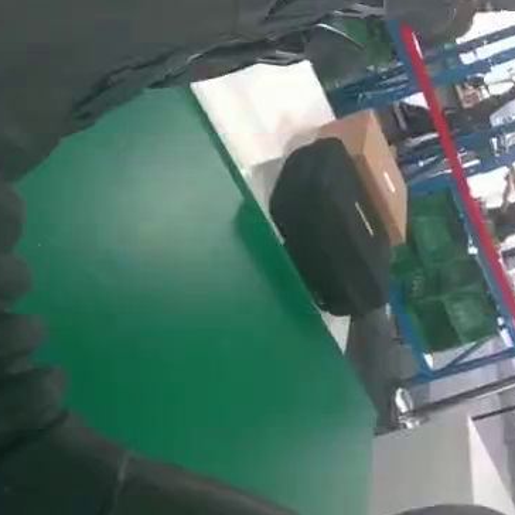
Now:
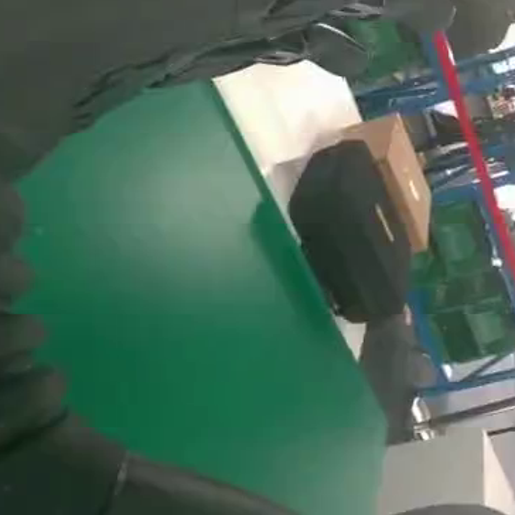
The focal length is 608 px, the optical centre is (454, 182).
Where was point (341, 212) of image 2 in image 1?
[322, 209]
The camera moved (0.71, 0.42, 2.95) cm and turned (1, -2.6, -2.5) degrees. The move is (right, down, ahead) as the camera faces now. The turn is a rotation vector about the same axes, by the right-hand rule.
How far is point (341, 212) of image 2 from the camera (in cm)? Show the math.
Same point in image 1: (322, 209)
Lens distortion: small
Corrected for the turn = (322, 209) rotated by (-1, 2.6, 2.5) degrees = (349, 214)
Shift in x = 349 - 341 = 8 px, too small to triangulate
Depth by eye: about 89.2 cm
